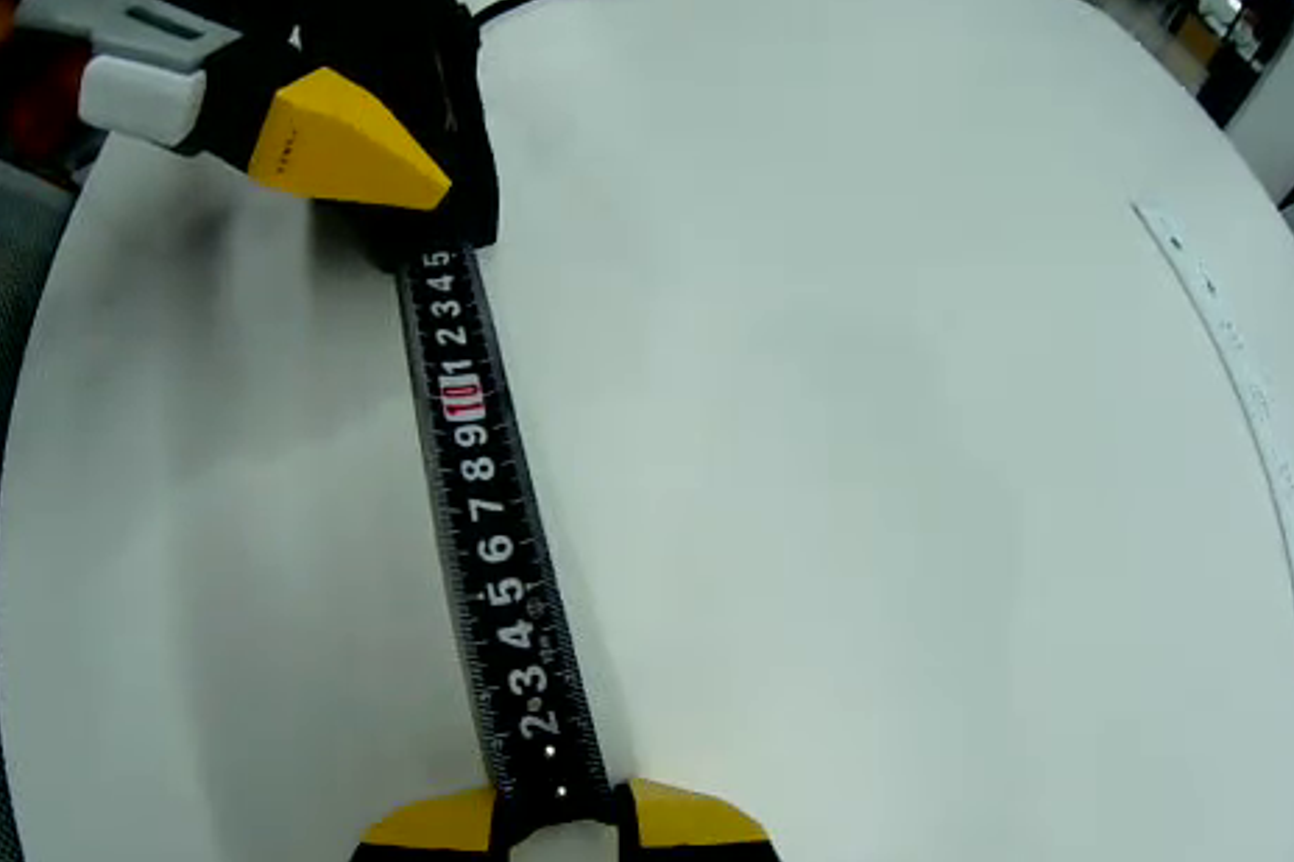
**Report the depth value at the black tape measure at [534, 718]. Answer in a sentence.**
Measured from the camera, the black tape measure at [534, 718] is 114 millimeters away.

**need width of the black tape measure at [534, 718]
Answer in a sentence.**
The physical width of the black tape measure at [534, 718] comes out to 22 millimeters.

